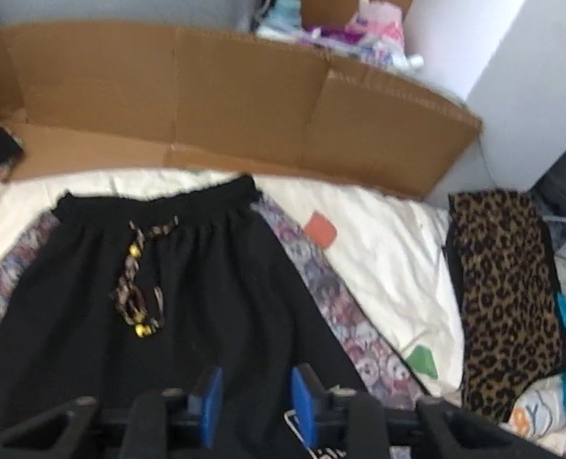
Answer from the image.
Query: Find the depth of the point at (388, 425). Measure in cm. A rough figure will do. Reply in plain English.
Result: Along the camera's viewing axis, the point at (388, 425) is 8cm out.
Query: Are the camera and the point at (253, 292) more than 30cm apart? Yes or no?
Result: yes
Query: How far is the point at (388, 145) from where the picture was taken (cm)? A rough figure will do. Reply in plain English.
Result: The scene depth at the point at (388, 145) is 54cm.
